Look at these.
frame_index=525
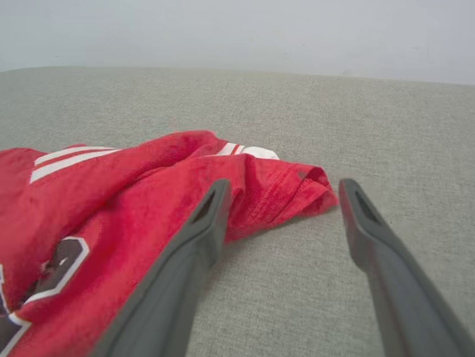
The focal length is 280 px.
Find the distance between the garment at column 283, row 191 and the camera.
In camera coordinates, the garment at column 283, row 191 has a depth of 0.193 m.
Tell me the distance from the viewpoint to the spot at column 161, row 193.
Relative to the camera, the spot at column 161, row 193 sits at a depth of 0.178 m.
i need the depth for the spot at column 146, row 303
Measured from the camera, the spot at column 146, row 303 is 0.067 m away.
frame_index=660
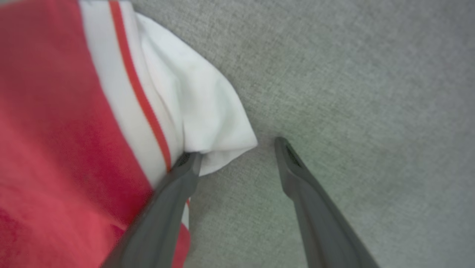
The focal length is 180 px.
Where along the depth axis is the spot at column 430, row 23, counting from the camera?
The spot at column 430, row 23 is at a depth of 0.072 m.
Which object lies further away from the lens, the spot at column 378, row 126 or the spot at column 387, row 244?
Of the spot at column 378, row 126 and the spot at column 387, row 244, the more distant from the viewpoint is the spot at column 387, row 244.
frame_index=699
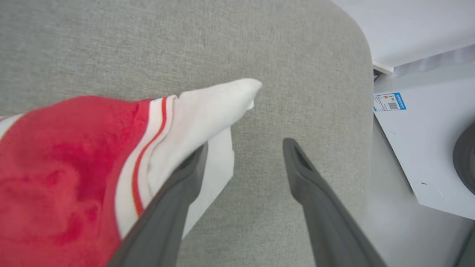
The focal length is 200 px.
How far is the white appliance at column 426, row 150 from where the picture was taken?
From the lens, the white appliance at column 426, row 150 is about 0.701 m away.
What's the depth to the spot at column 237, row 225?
Measured from the camera, the spot at column 237, row 225 is 0.168 m away.
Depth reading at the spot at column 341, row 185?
The estimated depth of the spot at column 341, row 185 from the camera is 0.223 m.
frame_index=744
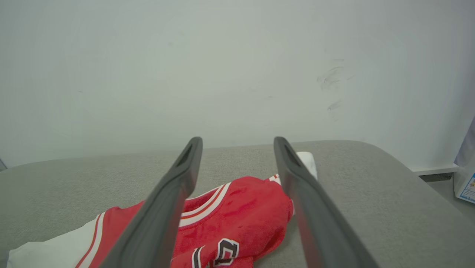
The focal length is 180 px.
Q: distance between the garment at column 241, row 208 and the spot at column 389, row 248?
The 3D distance between the garment at column 241, row 208 and the spot at column 389, row 248 comes to 0.181 m.
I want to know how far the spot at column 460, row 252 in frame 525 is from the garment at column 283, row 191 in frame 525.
The Euclidean distance from the spot at column 460, row 252 in frame 525 to the garment at column 283, row 191 in frame 525 measures 0.130 m.
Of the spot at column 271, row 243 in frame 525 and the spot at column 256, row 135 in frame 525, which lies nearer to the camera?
Measured from the camera, the closer of the spot at column 271, row 243 in frame 525 and the spot at column 256, row 135 in frame 525 is the spot at column 271, row 243 in frame 525.
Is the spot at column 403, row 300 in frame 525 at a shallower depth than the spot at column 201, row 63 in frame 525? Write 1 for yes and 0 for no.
1
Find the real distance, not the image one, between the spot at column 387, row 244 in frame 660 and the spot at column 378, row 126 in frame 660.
A string stretched from the spot at column 387, row 244 in frame 660 to the spot at column 378, row 126 in frame 660 would measure 0.092 m.
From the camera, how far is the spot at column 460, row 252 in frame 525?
Measured from the camera, the spot at column 460, row 252 in frame 525 is 0.165 m away.
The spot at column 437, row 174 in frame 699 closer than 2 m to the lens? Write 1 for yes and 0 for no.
1
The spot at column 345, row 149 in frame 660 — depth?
Seen from the camera, the spot at column 345, row 149 in frame 660 lies at a depth of 0.093 m.
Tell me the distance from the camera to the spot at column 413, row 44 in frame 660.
The distance from the camera to the spot at column 413, row 44 in frame 660 is 0.075 m.
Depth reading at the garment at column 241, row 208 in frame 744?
The depth of the garment at column 241, row 208 in frame 744 is 0.243 m.
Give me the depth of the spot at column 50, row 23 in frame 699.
The range from the camera to the spot at column 50, row 23 in frame 699 is 0.123 m.
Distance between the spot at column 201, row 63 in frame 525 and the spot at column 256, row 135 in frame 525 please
The direct distance between the spot at column 201, row 63 in frame 525 and the spot at column 256, row 135 in frame 525 works out to 0.431 m.
